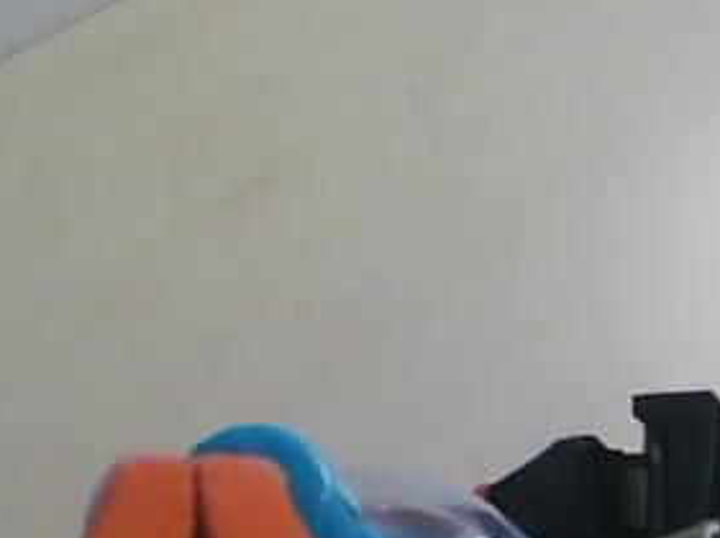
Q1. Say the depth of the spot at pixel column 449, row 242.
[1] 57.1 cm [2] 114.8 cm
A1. 1

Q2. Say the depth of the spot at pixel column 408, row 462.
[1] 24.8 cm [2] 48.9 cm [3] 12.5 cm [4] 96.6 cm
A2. 2

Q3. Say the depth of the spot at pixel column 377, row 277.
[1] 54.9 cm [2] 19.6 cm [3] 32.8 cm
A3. 1

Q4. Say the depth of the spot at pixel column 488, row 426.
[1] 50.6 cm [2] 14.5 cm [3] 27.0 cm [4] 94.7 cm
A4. 1

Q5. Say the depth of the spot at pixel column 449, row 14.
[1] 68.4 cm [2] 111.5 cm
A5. 1

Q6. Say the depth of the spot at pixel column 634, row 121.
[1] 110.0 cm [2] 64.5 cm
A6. 2

